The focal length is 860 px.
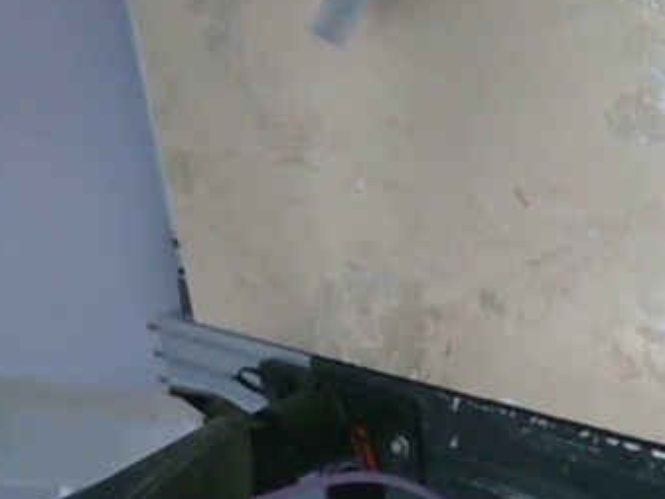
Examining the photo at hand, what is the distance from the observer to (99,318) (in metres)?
0.891

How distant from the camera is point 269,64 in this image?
674mm

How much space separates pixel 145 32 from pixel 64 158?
0.144 meters

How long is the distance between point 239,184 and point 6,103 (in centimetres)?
23.2

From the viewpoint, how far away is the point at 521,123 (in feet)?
1.615

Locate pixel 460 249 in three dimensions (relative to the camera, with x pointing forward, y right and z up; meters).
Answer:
(0.557, 0.085, 0.000)

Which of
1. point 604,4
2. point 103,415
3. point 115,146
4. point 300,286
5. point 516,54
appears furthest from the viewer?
point 115,146

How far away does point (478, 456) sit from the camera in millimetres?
584

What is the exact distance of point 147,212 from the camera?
0.911 meters

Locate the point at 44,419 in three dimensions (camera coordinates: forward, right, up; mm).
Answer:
(514, -159, -97)

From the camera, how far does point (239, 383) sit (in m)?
0.813

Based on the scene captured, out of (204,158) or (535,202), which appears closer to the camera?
(535,202)

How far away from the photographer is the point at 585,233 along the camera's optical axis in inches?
18.65

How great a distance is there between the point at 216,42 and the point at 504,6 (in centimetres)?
30.4

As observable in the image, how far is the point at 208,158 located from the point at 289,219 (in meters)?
0.115

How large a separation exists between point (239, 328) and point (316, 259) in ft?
0.512

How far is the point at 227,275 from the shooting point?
0.802 m

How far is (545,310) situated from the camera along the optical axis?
51.1cm

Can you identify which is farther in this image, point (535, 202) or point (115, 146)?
point (115, 146)

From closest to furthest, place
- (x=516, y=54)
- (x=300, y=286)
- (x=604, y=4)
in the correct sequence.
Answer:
(x=604, y=4), (x=516, y=54), (x=300, y=286)

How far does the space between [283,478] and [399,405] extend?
9.9 centimetres

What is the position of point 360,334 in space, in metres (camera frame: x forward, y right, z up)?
(0.668, 0.023, -0.066)

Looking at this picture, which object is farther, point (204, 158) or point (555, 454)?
point (204, 158)
